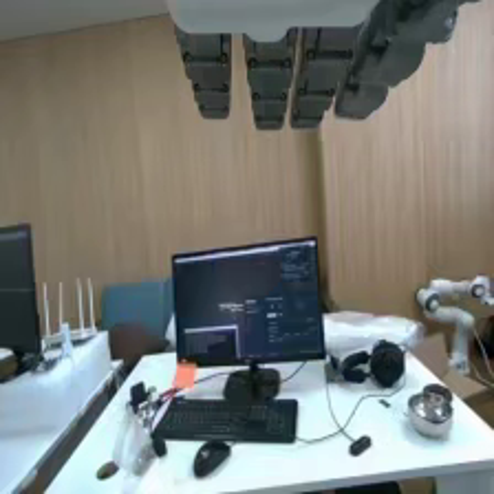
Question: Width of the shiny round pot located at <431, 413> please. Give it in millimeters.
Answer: About 105 mm

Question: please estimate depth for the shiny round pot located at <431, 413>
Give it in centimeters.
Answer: About 82.2 cm

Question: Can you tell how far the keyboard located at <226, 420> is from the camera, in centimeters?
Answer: About 95.7 cm

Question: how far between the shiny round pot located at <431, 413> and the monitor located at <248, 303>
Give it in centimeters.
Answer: About 61.0 cm

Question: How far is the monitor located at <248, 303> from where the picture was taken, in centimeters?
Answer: About 110.9 cm

